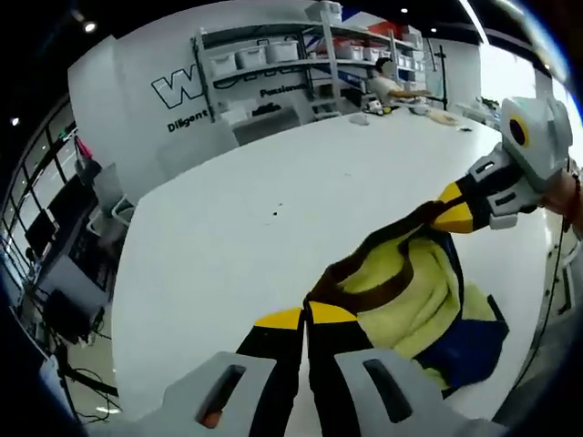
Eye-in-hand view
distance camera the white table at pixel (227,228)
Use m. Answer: Roughly 0.413 m from the viewpoint.
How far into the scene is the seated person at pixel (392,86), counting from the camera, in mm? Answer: 1675 mm.
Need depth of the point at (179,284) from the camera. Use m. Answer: Maybe 0.309 m.
